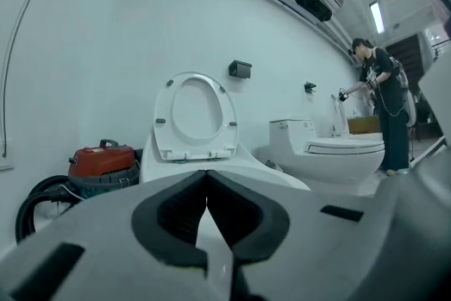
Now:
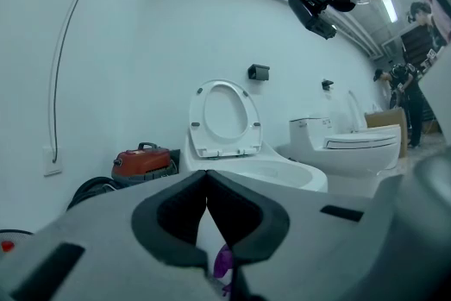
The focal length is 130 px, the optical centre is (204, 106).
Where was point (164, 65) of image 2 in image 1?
[138, 54]
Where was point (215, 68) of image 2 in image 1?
[193, 62]
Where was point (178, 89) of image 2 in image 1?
[151, 81]
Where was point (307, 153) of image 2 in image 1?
[287, 157]
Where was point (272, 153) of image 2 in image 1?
[247, 156]
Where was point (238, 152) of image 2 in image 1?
[209, 155]
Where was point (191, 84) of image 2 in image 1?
[162, 77]
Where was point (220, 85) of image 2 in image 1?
[194, 79]
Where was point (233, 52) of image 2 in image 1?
[214, 46]
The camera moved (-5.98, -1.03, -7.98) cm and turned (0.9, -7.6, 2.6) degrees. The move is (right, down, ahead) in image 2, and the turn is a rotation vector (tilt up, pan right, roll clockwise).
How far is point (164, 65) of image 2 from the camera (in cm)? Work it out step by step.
Match in image 1: (138, 54)
Lens distortion: too large to triangulate
Estimated depth: about 102.4 cm
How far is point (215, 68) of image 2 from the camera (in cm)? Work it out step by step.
Match in image 1: (193, 62)
Lens distortion: small
Corrected for the turn = (193, 62) rotated by (-0.9, 7.6, -2.6) degrees = (208, 65)
Shift in x = 208 - 215 = -7 px, too small to triangulate
Estimated depth: about 110.1 cm
